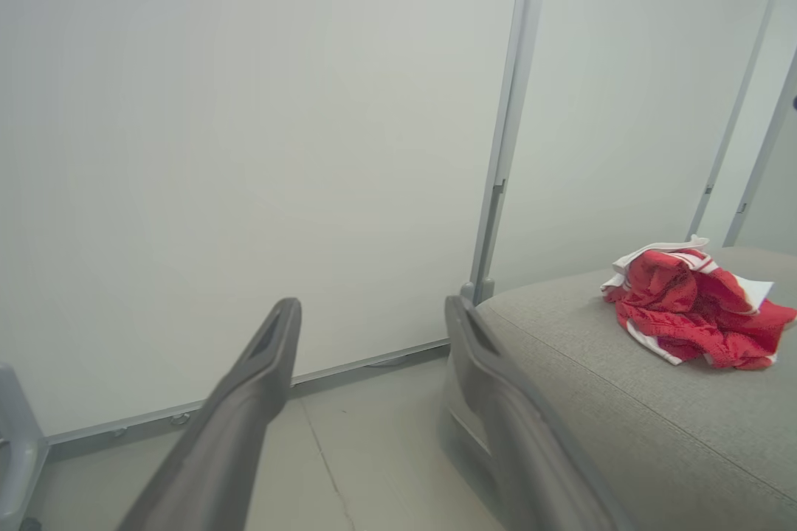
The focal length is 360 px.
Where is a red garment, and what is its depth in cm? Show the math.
Pixel: (695, 312)
Edges: (675, 364), (718, 267)
Apparent size = √((718 − 675)² + (364 − 267)²) = 106 px
Real size ≈ 13.1 cm
Depth = focal length × real size ÷ apparent size = 360 × 13.1 ÷ 106 = 44.5 cm
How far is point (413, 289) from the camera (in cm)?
86.8
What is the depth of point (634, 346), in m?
0.457
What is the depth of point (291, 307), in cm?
9.9
